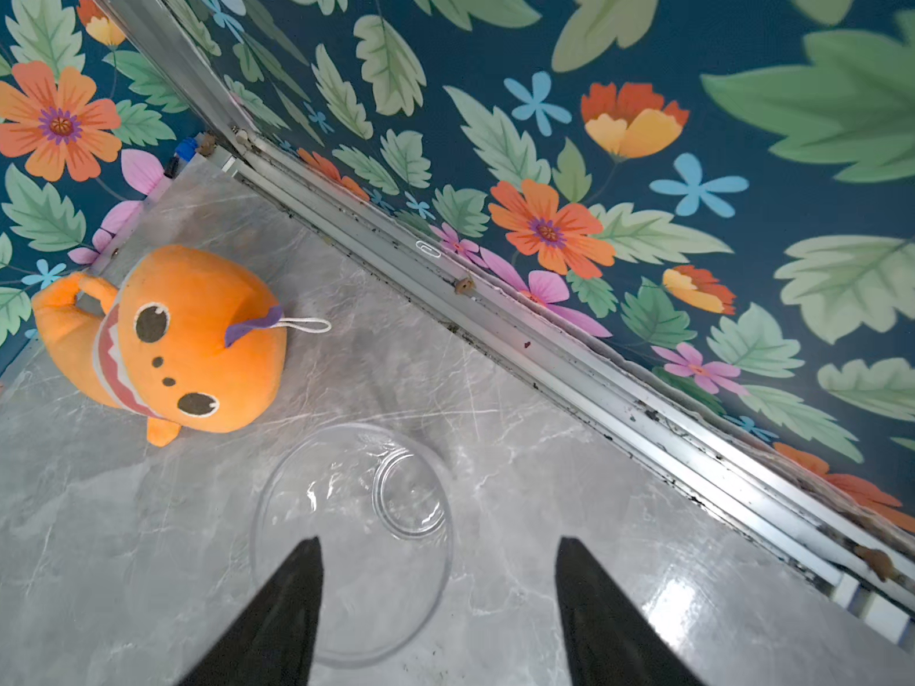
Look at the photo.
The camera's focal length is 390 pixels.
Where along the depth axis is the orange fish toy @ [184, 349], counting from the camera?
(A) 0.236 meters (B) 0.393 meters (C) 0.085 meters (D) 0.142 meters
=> A
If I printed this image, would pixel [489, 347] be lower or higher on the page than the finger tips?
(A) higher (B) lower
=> A
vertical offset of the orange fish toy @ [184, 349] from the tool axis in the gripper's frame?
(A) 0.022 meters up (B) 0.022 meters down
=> B
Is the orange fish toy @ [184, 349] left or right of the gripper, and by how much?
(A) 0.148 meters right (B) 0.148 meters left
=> B
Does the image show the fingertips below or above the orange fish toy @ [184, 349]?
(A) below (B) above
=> A
